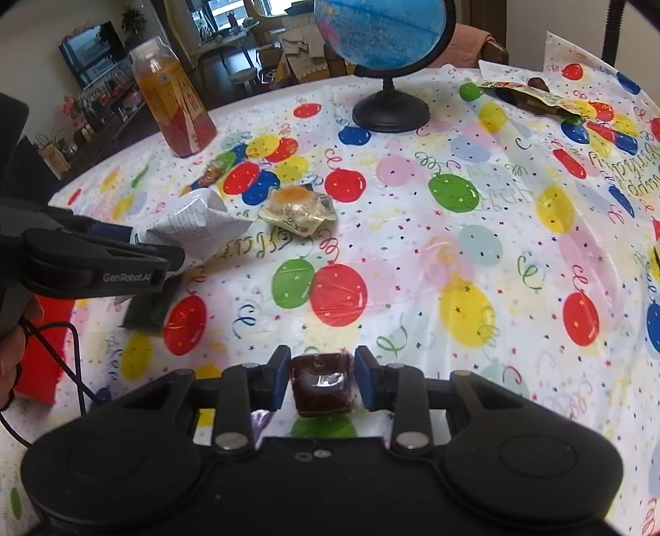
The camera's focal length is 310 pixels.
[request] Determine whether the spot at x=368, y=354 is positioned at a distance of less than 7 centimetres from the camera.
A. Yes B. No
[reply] B. No
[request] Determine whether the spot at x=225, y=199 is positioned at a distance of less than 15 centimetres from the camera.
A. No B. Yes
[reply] A. No
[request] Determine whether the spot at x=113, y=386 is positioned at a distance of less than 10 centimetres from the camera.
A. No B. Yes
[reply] A. No
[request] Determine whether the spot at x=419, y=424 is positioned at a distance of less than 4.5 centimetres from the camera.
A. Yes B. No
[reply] B. No
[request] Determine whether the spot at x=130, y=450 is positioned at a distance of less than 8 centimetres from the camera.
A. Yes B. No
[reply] A. Yes
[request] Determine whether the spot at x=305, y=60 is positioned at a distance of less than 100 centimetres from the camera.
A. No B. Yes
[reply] A. No
